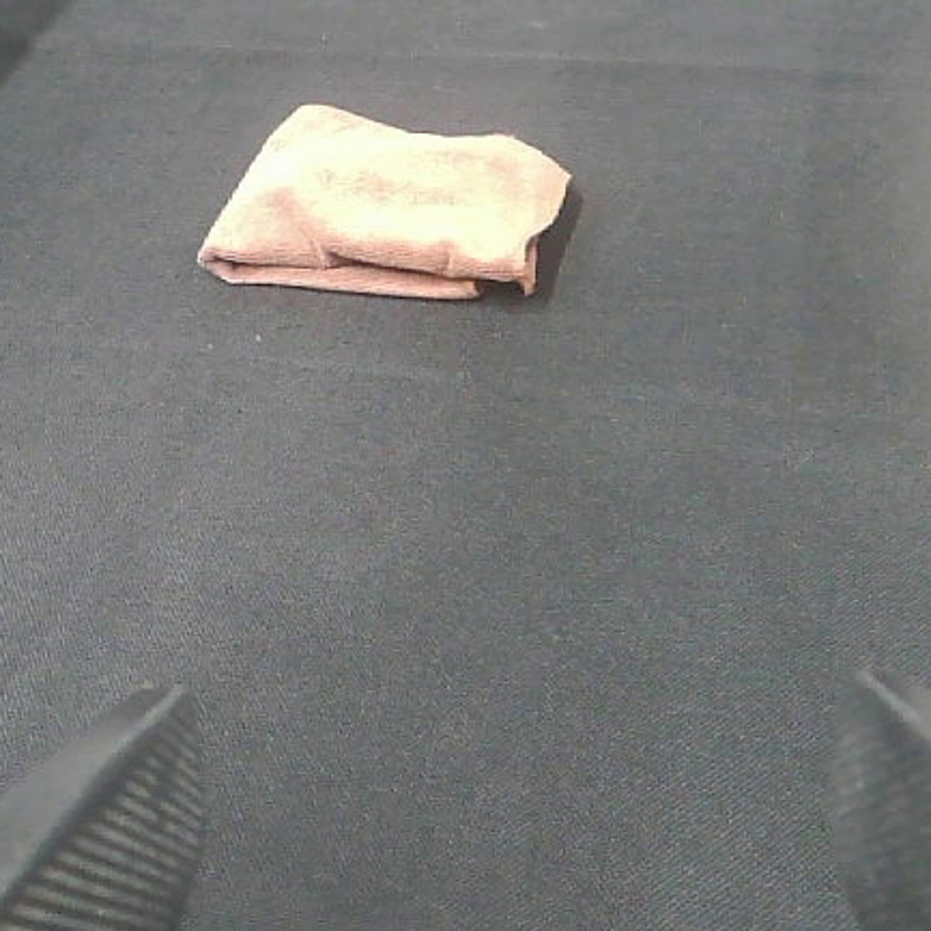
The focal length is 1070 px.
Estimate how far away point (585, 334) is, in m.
0.507
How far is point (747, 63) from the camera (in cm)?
64.3
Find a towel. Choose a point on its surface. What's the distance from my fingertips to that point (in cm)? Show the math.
Where the fingertips would meet: pixel (509, 758), depth ≈ 12.0 cm
Towel: pixel (362, 205), depth ≈ 54.9 cm
Ahead = object depth - fingertip depth = 54.9 - 12.0 = 42.9 cm
Right of the fingertips ≈ -7.4 cm
Down from the fingertips ≈ -17.1 cm
Straight-line distance = sqrt(ahead^2 + right^2 + down^2) = sqrt(42.9^2 + (-7.4)^2 + (-17.1)^2) = 46.8 cm
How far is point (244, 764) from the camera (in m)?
0.380
